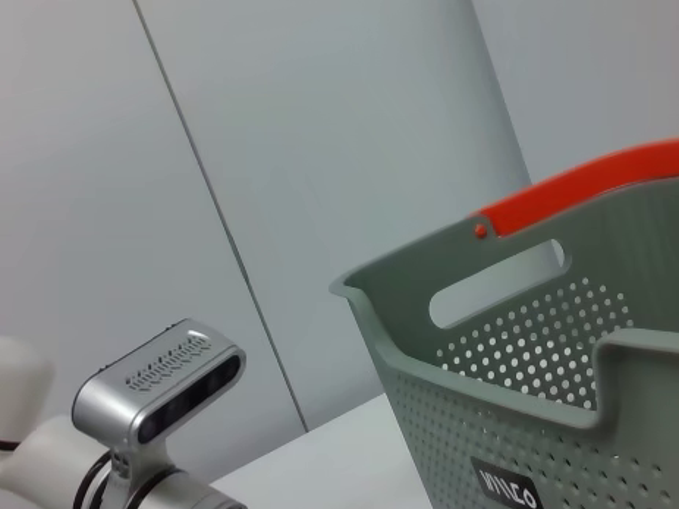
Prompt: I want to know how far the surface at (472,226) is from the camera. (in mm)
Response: Estimated at 606mm.

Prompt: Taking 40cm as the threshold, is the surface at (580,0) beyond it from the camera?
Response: yes

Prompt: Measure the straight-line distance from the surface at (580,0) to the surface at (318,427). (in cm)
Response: Around 50.0cm.

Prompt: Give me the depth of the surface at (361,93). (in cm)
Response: About 93.6cm.

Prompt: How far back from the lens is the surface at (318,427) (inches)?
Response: The camera is 37.4in from the surface at (318,427).

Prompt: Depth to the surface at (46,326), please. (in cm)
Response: Maybe 85.4cm.

